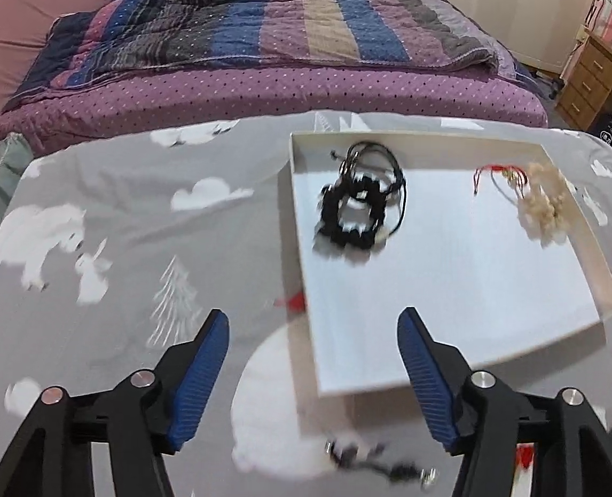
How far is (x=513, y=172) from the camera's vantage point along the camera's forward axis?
0.345m

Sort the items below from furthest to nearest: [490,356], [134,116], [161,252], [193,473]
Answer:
1. [134,116]
2. [161,252]
3. [490,356]
4. [193,473]

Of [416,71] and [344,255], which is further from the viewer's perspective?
[416,71]

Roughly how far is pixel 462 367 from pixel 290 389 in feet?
0.546

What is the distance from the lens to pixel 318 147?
1.046ft

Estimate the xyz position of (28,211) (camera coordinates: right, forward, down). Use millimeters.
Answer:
(-333, 290, -39)

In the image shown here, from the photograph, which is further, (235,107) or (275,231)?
(235,107)

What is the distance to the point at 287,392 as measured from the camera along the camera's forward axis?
8.70 inches

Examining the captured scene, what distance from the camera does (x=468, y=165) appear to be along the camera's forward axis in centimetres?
34.0

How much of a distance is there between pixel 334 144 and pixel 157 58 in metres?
0.938

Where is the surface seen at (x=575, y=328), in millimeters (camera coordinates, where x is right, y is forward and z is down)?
(235, 211, 73)

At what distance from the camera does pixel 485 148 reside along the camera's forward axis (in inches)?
13.11

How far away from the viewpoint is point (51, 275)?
25.3 cm

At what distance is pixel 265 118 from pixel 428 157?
19.5cm

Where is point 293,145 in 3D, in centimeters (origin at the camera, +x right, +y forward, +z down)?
(-1.2, 31.1, -10.0)

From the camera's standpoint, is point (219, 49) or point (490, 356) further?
point (219, 49)

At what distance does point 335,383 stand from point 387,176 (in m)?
0.208

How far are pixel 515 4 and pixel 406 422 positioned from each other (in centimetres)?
281.2

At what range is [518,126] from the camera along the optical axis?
0.404 m

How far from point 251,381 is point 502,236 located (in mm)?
273

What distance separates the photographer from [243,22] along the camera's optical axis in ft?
3.314

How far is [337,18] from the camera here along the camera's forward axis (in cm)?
103.9

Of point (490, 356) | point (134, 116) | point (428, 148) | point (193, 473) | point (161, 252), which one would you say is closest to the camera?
point (193, 473)
